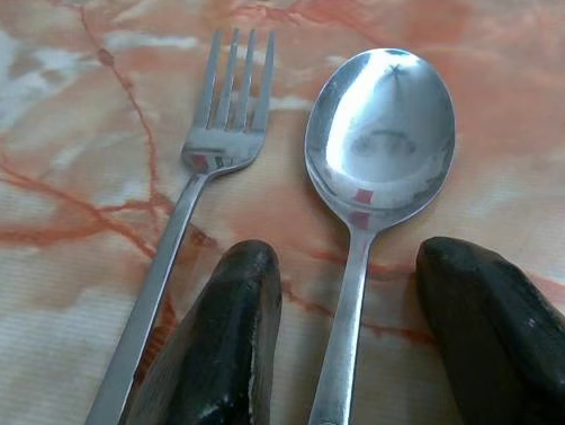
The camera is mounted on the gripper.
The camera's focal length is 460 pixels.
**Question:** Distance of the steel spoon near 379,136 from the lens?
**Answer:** The steel spoon near 379,136 sits about 119 millimeters away.

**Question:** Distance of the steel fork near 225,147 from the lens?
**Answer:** The steel fork near 225,147 sits about 132 millimeters away.

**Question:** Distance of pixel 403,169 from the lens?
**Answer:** Pixel 403,169 sits about 115 millimeters away.

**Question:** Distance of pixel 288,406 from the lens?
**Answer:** Pixel 288,406 sits about 86 millimeters away.

